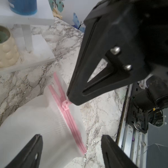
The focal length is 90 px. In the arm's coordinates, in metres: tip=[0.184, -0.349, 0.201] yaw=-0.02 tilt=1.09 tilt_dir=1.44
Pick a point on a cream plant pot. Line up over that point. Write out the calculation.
Cream plant pot: at (0, 54)
Spot straight below the gripper: (56, 149)
Error right in the image ≈ -0.183 m
Error up in the image ≈ 0.207 m
Image right, in the arm's axes = (cos(yaw), sin(yaw)) = (cos(-0.02), sin(-0.02)) = (1.000, -0.020)
Image up, in the arm's axes = (-sin(yaw), cos(yaw)) = (0.020, 1.000)
Move = error right × image right + error up × image up = -0.183 × (1.000, -0.020) + 0.207 × (0.020, 1.000) = (-0.179, 0.211) m
New position = tip + move = (0.184, -0.349) + (-0.179, 0.211) = (0.005, -0.138) m
Length of the move = √((-0.179)² + 0.211²) = 0.277 m
Already lined up (within 0.02 m)? 0.277 ≥ 0.02, so no
